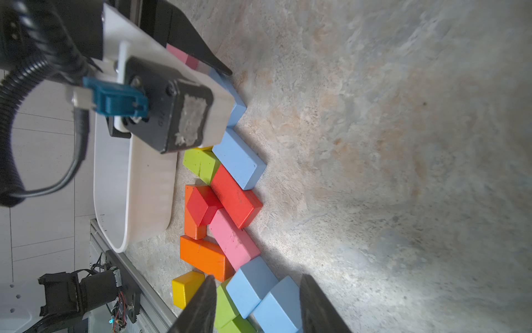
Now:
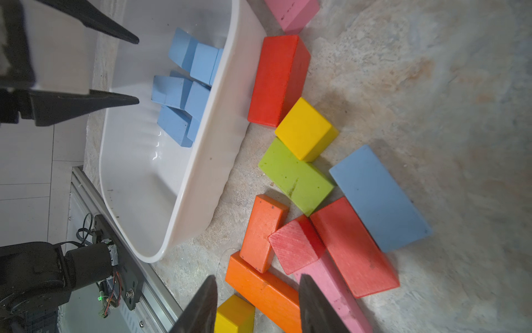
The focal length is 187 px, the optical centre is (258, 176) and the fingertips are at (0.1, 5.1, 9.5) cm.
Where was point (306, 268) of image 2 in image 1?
[212, 220]
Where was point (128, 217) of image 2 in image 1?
[114, 229]
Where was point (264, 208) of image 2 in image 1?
[189, 191]
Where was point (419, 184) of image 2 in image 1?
[258, 141]
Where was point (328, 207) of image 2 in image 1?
[216, 174]
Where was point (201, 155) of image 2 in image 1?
[135, 161]
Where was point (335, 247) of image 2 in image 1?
[224, 199]
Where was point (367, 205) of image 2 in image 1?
[230, 162]
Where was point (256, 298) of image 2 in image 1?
[198, 261]
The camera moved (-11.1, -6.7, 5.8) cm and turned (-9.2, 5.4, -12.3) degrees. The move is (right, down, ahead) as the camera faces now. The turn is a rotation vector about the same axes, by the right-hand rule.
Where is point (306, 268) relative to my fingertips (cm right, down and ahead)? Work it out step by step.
Same point in image 1: (212, 220)
Lens distortion: small
Corrected for the turn = (212, 220) rotated by (9.2, -5.4, 12.3) degrees = (189, 178)
Parallax in x = 189 - 306 = -117 px
Pixels from centre = 189 - 258 = -69 px
Depth = (focal length · move right - pixels from centre · move ahead) / parallax = (187 · (-11.1) - (-69) · 5.8) / (-117) = (-2075.7 - (-400.2)) / (-117) = -1675.5 / (-117) = 14.3 cm
Right of the camera ≈ 3.8 cm
Down from the camera ≈ 6.6 cm
Offset = (right, down, depth) - fingertips = (3.8, 6.6, 14.3) - (0.1, 5.1, 9.5) = (3.7, 1.5, 4.8) cm
Between the fingers? no
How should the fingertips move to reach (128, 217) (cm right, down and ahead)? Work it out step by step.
Same point in image 1: (114, 229)
Lens distortion: small
Corrected for the turn = (114, 229) rotated by (9.2, -5.4, 12.3) degrees = (82, 166)
Parallax in y = 166 - 217 = -51 px
Pixels from centre = 166 - 176 = -10 px
Depth = (focal length · move down - pixels from centre · move ahead) / parallax = (187 · (-6.7) - (-10) · 5.8) / (-51) = (-1252.9 - (-58)) / (-51) = -1194.9 / (-51) = 23.4 cm
Right of the camera ≈ -16.2 cm
Down from the camera ≈ 4.7 cm
Offset = (right, down, depth) - fingertips = (-16.2, 4.7, 23.4) - (0.1, 5.1, 9.5) = (-16.3, -0.4, 13.9) cm
Between the fingers? no
